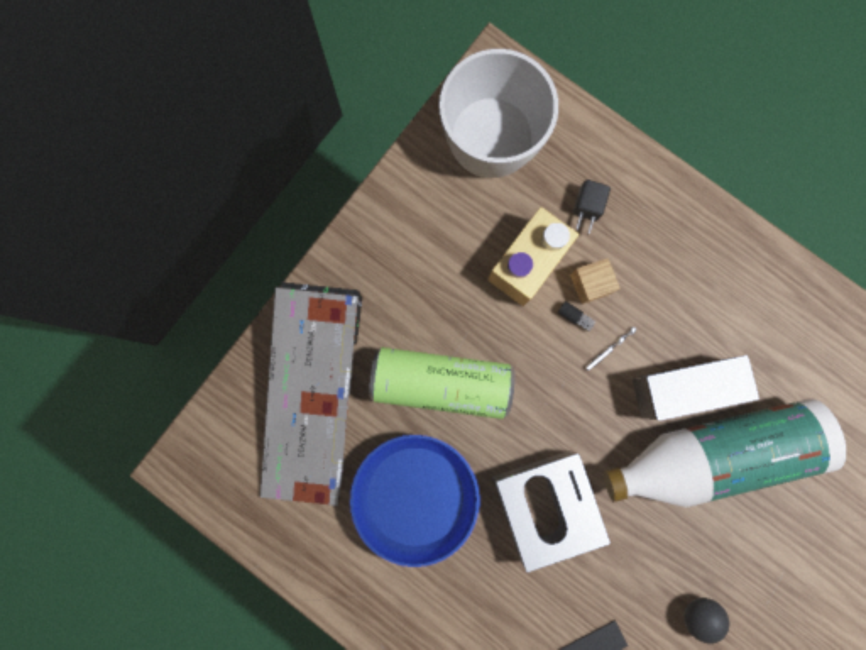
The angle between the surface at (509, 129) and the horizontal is 0 deg.
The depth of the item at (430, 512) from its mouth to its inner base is 2.5 centimeters.
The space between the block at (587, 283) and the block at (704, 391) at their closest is 8.7 centimeters.
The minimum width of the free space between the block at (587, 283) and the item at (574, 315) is 0.7 centimeters.
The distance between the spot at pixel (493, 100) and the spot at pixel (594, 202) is 15.3 centimeters.
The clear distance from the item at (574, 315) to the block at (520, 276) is 2.9 centimeters.
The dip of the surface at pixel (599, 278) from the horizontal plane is 0 deg.
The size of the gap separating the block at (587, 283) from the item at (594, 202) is 3.1 centimeters.
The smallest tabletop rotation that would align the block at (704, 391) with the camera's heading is 76 deg.
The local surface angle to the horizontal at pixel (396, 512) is 0 deg.
